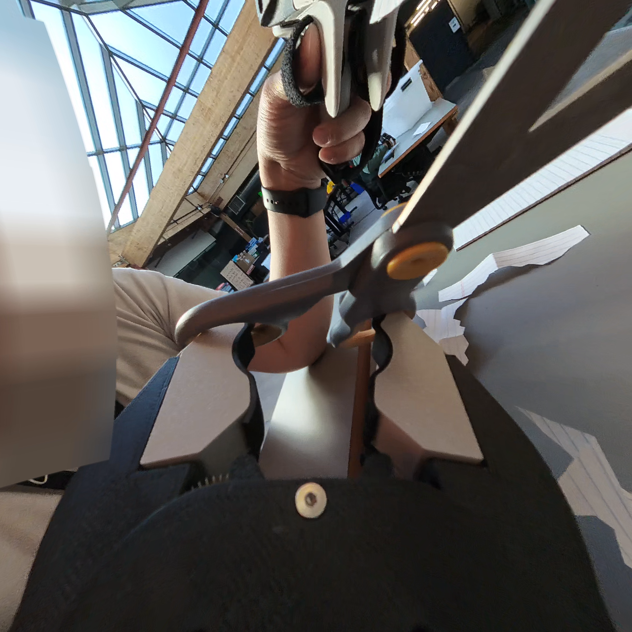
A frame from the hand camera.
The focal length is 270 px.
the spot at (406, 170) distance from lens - 269.5 centimetres
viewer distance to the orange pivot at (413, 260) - 7.2 centimetres
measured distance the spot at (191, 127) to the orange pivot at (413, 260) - 634.3 centimetres
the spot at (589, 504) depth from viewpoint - 12.1 centimetres
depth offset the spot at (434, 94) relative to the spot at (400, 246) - 392.1 centimetres
